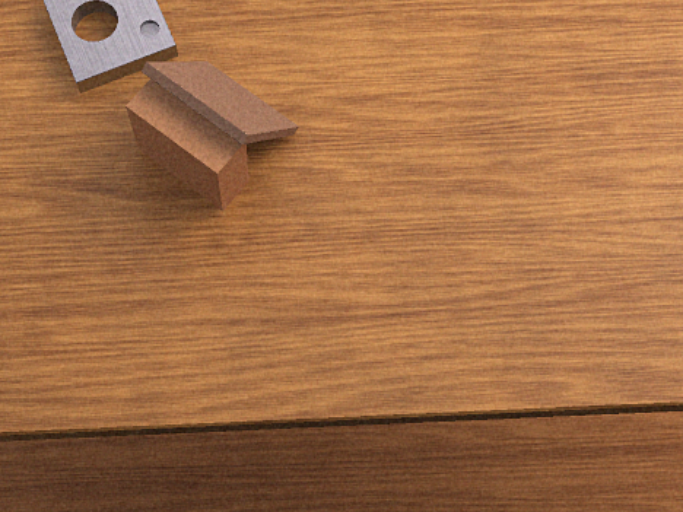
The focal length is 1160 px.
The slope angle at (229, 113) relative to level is 55 deg.
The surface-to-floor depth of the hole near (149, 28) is 0.5 cm.
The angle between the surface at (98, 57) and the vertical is 90 deg.
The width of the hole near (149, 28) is 1.6 cm.
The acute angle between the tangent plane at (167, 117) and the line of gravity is 90 deg.
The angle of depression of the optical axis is 72 deg.
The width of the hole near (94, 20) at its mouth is 3.7 cm.
